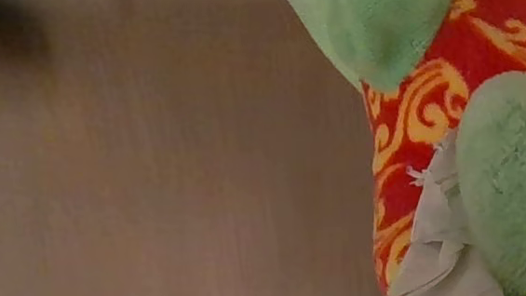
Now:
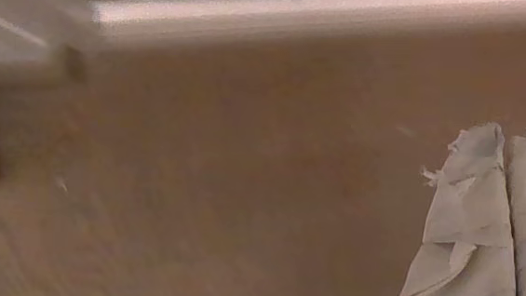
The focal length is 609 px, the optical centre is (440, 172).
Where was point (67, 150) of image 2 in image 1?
[114, 80]
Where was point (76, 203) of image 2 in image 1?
[120, 127]
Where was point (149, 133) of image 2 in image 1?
[185, 71]
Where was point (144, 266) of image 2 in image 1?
[175, 188]
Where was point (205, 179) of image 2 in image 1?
[232, 116]
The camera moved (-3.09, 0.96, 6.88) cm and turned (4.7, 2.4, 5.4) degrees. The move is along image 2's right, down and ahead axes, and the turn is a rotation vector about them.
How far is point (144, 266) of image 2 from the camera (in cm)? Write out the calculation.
Same point in image 1: (175, 188)
Lens distortion: small
With the camera's turn undone = (175, 188) rotated by (-4.7, -2.4, -5.4) degrees = (147, 266)
Parallax in x = 147 - 144 = 3 px, too small to triangulate
Depth ≈ 60.7 cm
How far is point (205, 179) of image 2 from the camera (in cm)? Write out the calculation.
Same point in image 1: (232, 116)
Lens distortion: small
With the camera's turn undone = (232, 116) rotated by (-4.7, -2.4, -5.4) degrees = (202, 187)
Parallax in y = 187 - 179 = 8 px, too small to triangulate
Depth ≈ 62.6 cm
